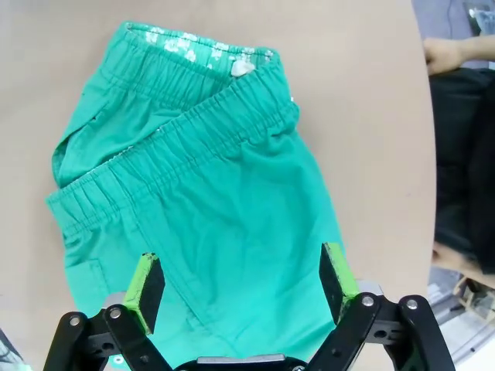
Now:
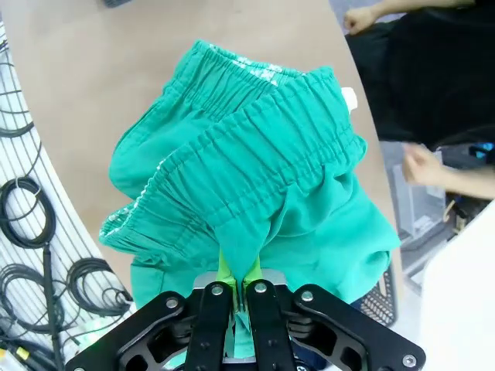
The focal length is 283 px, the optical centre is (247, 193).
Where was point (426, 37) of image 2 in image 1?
out of view
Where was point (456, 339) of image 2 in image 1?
out of view
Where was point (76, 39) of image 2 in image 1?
out of view
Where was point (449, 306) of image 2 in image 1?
out of view
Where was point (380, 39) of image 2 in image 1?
[467, 96]
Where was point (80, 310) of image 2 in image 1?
[11, 350]
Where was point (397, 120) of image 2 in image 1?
[459, 221]
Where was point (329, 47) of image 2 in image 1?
[404, 99]
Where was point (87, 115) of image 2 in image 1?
out of view
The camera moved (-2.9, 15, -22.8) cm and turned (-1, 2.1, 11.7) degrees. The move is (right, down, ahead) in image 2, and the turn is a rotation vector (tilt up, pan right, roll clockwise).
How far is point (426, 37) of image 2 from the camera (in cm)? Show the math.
Match in image 1: out of view, so can't triangulate
Depth by eye ≈ 44.0 cm
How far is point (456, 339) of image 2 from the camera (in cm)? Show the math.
Match in image 1: out of view, so can't triangulate
Depth by eye ≈ 99.7 cm
